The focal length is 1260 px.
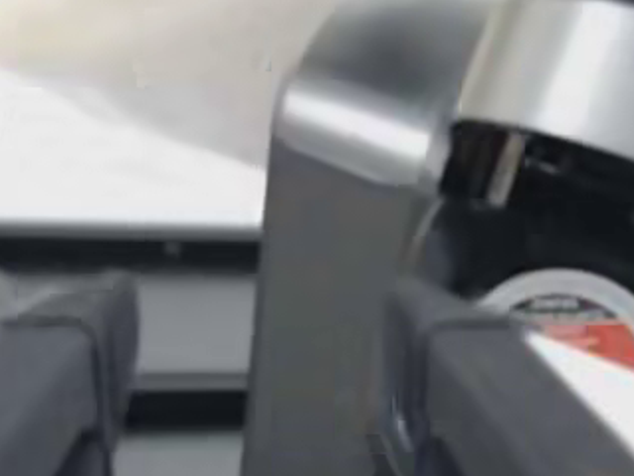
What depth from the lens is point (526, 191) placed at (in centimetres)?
31.2

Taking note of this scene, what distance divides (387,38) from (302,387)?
0.395 ft

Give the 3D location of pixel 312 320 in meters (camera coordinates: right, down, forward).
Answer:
(-0.002, 0.027, 0.418)

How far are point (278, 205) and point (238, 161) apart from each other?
2.011 feet

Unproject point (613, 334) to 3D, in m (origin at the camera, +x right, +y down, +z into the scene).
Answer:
(0.071, 0.023, 0.306)

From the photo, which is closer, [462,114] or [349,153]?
[462,114]

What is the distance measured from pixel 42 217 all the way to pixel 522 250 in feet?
2.03

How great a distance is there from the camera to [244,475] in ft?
1.54

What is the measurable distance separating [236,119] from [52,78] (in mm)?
153

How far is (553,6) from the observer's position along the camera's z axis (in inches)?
11.42

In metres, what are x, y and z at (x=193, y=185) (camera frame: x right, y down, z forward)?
(-0.094, -0.040, 0.960)

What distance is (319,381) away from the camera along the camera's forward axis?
0.43 meters

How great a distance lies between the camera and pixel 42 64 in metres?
1.01

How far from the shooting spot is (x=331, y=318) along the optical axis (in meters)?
0.41

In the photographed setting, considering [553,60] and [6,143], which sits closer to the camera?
[553,60]

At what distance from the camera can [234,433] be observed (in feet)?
2.36

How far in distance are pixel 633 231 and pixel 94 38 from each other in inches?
29.58

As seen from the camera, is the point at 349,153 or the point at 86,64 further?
the point at 86,64

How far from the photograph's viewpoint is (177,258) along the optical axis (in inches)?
33.89

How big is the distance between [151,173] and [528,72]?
2.304 ft

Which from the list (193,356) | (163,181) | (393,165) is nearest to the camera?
(393,165)

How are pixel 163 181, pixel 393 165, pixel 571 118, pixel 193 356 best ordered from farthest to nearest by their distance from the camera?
pixel 163 181
pixel 193 356
pixel 393 165
pixel 571 118

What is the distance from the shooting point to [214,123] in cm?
101.3
